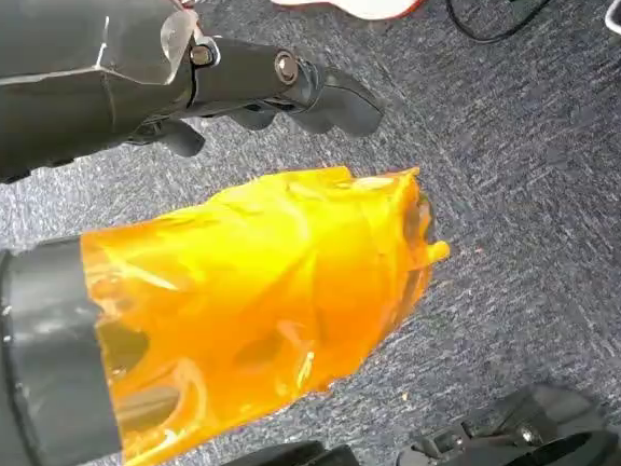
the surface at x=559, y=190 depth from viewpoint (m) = 0.601
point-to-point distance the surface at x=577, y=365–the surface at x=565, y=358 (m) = 0.013
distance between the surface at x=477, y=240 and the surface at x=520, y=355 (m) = 0.148
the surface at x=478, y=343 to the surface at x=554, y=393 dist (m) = 0.093
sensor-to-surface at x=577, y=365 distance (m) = 0.559
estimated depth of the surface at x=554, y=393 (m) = 0.558
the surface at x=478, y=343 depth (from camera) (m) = 0.606
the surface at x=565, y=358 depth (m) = 0.565
